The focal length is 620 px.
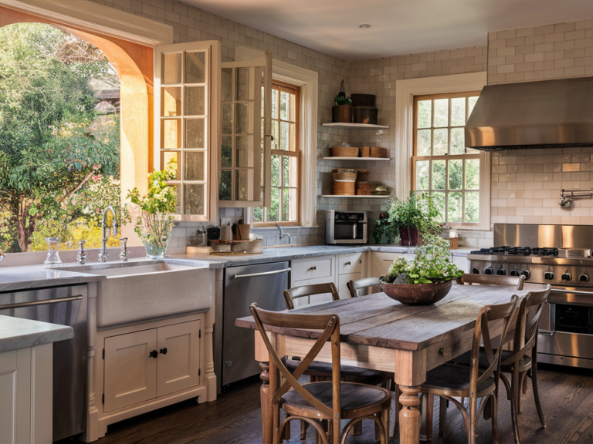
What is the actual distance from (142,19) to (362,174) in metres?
2.96

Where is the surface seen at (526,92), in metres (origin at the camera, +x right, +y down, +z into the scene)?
(2.07, -1.16, 5.50)

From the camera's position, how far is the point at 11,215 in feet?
27.2

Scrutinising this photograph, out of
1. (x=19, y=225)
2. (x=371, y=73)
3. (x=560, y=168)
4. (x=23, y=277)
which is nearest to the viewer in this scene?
(x=23, y=277)

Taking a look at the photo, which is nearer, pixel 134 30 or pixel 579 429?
pixel 579 429

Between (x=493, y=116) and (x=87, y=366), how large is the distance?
12.9ft

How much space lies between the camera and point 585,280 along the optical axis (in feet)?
16.0

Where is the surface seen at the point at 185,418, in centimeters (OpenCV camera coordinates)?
(-69, 123, 392)

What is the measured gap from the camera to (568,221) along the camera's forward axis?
5.57 metres

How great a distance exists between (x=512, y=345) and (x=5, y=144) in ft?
23.2

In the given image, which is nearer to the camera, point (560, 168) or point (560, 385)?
point (560, 385)

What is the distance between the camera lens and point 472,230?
20.3 feet

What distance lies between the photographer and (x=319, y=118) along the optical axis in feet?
21.5

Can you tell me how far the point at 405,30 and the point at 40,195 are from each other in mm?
5369

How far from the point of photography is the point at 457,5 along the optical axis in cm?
500

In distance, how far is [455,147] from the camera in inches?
253

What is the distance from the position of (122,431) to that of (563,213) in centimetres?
417

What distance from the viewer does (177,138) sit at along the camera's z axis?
4.80 meters

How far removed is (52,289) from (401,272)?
1.86 m

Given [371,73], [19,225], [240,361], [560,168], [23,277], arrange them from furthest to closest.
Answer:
[19,225]
[371,73]
[560,168]
[240,361]
[23,277]

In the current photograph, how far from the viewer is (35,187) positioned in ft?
27.5

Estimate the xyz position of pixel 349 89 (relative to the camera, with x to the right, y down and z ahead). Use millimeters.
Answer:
(597, -1492, 6977)

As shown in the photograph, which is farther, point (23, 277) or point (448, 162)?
point (448, 162)
